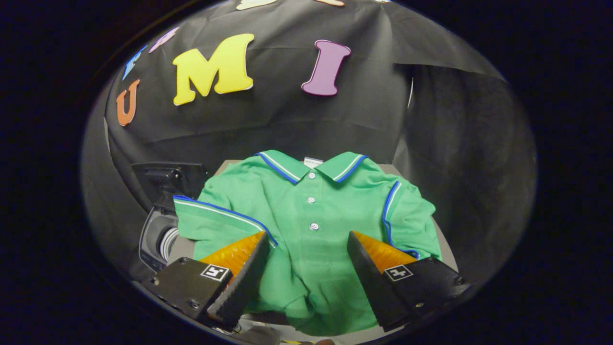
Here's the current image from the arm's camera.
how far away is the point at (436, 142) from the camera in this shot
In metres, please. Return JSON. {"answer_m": 0.388}
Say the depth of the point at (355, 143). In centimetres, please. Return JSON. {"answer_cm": 61.4}
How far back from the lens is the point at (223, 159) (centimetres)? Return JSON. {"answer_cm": 63.3}
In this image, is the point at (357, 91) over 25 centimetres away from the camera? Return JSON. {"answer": true}
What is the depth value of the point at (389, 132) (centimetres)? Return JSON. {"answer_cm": 55.4}
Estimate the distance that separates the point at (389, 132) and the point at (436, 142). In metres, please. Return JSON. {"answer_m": 0.213}
